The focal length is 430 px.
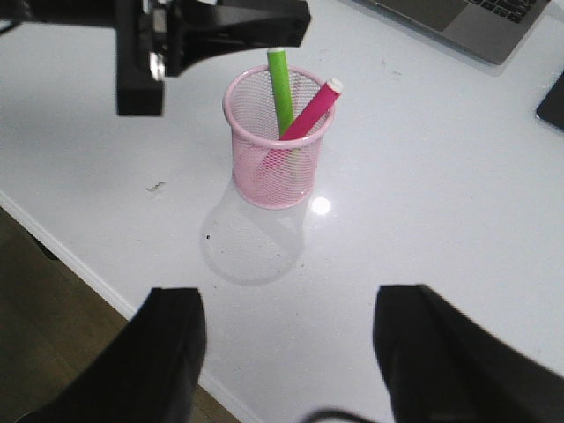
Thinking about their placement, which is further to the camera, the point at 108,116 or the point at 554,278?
the point at 108,116

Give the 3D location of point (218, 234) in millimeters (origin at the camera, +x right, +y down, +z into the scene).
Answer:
(-55, 30, 392)

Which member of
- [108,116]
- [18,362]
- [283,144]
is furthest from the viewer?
[18,362]

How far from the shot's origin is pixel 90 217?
0.395 meters

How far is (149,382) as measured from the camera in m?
0.074

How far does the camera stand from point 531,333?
36.1 cm

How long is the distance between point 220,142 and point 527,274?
31.5 centimetres

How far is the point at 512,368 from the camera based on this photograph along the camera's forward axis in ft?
0.244

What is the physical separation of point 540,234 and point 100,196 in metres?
0.415

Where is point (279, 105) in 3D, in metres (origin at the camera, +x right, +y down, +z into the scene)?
(0.000, -0.076, 0.345)

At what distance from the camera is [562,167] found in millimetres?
459

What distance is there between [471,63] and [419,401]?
54.9 centimetres

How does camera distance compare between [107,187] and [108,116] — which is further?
[108,116]

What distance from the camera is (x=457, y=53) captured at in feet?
1.802

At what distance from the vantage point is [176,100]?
0.479m

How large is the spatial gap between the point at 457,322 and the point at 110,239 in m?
0.348

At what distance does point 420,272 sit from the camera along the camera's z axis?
1.262 feet

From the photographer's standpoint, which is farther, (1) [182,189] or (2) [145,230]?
(1) [182,189]

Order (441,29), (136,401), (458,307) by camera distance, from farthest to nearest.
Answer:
1. (441,29)
2. (458,307)
3. (136,401)

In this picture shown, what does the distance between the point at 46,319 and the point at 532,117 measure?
1100 mm

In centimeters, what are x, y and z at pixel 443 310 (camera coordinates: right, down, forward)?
(3.6, 2.4, 9.4)

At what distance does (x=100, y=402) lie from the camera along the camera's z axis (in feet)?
0.231

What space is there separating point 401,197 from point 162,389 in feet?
1.252
